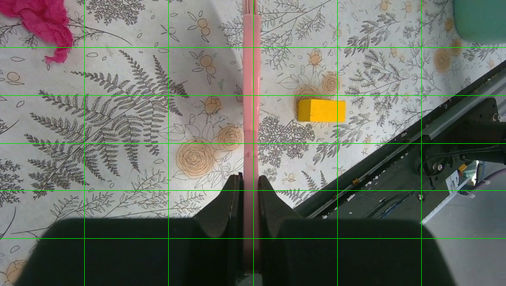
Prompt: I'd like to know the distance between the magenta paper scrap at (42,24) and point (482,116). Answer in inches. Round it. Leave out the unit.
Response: 24

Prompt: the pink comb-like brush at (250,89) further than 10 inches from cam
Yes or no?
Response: No.

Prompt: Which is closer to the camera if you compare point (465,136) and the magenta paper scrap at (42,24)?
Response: magenta paper scrap at (42,24)

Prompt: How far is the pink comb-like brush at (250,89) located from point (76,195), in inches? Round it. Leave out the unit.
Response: 8

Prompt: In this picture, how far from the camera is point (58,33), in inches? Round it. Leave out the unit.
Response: 8

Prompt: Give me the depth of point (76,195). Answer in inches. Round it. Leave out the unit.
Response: 9

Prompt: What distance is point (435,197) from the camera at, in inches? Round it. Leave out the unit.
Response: 16

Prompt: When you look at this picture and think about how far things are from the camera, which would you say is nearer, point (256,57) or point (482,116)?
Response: point (256,57)

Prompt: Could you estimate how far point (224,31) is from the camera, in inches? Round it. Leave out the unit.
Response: 10

